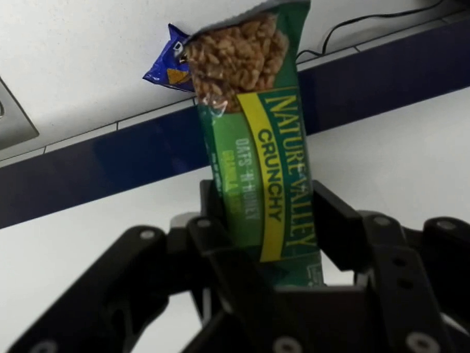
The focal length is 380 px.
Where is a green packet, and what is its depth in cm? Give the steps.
Location: (241, 52)
Opposite edges: (246, 12), (257, 259)
Size in pixels = sqrt((257 - 246)^2 + (259 - 12)^2) = 247 px
Real size ≈ 9.3 cm
Depth = focal length * real size / size in pixels = 380 * 9.3 / 247 = 14.3 cm
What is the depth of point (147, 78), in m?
0.853
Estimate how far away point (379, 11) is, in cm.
86.6
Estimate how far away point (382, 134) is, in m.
0.235
